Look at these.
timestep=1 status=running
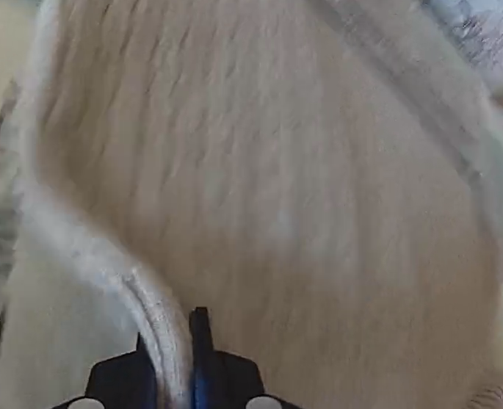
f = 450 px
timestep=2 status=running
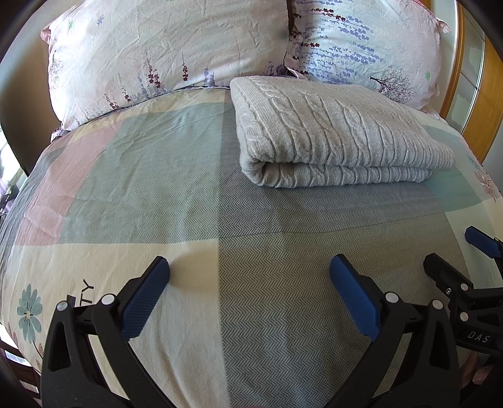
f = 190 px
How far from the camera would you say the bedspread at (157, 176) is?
6.7 inches.
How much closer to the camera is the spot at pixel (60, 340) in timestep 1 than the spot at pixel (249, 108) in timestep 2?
0.8 inches.
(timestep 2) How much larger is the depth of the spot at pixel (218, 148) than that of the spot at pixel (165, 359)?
4.6 inches.
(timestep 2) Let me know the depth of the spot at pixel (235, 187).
6.2 inches.
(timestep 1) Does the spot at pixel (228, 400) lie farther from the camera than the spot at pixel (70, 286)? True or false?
False.
